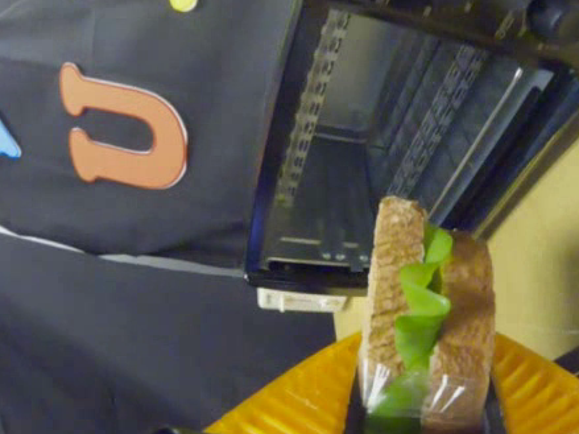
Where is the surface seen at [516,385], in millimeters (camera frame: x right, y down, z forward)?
(54, 52, 90)

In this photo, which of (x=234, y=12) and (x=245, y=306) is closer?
(x=234, y=12)

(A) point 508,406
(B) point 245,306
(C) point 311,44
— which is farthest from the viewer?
(B) point 245,306

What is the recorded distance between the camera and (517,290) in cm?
29.3

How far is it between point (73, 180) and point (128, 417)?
0.816 m

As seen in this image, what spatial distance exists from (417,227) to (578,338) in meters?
0.206

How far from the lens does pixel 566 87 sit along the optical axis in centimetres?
21.0

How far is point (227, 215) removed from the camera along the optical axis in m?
0.968

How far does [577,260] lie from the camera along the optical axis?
0.233 metres

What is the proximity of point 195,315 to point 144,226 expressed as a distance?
26.9cm

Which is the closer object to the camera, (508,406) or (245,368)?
(508,406)

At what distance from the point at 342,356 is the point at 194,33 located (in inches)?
26.77

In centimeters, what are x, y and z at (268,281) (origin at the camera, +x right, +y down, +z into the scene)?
(-2.2, 7.1, 40.9)

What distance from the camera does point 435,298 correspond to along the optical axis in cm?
9.9

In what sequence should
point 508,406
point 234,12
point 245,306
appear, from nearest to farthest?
point 508,406
point 234,12
point 245,306

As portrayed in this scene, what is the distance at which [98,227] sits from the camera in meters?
1.018

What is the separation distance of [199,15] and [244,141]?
28.5 centimetres

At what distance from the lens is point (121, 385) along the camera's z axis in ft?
3.725

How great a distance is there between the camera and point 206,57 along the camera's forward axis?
0.677 meters

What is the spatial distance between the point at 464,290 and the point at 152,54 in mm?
738

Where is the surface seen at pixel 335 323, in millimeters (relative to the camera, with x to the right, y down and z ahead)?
(86, 255, 866)

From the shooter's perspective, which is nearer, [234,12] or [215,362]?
[234,12]

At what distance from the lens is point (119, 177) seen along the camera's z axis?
90.6cm
